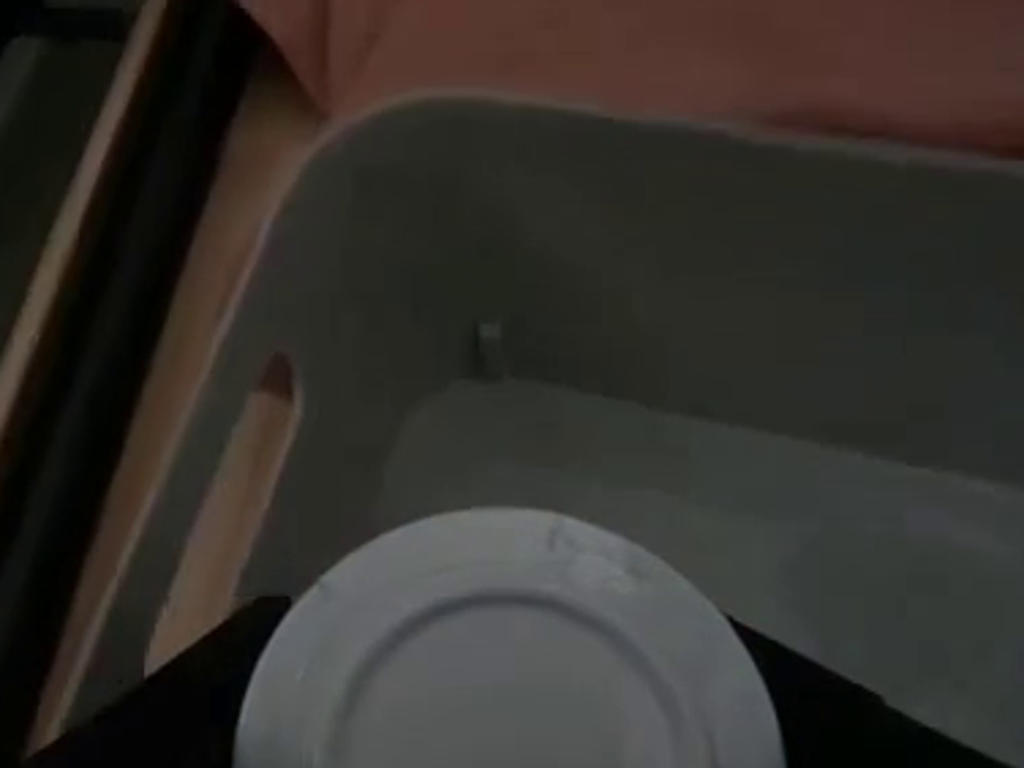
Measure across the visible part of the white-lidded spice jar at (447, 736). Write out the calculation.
Real size: about 4.2 cm
Opposite edges: (235, 736), (780, 736)
Size in pixels = 780 - 235 = 545 px
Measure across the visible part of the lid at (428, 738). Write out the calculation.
Real size: about 4.2 cm
Opposite edges: (235, 738), (780, 738)
Size in pixels = 780 - 235 = 545 px
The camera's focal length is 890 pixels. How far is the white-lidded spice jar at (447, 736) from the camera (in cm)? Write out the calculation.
Depth = focal length * real size / size in pixels = 890 * 4.2 / 545 = 6.9 cm
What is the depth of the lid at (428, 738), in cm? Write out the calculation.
Depth = focal length * real size / size in pixels = 890 * 4.2 / 545 = 6.9 cm
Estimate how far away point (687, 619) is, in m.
0.069
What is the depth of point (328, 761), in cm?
6.5
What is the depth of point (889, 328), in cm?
15.0
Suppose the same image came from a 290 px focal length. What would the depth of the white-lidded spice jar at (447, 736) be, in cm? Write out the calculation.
Depth = focal length * real size / size in pixels = 290 * 4.2 / 545 = 2.2 cm
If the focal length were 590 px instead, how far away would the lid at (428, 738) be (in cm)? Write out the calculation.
Depth = focal length * real size / size in pixels = 590 * 4.2 / 545 = 4.5 cm
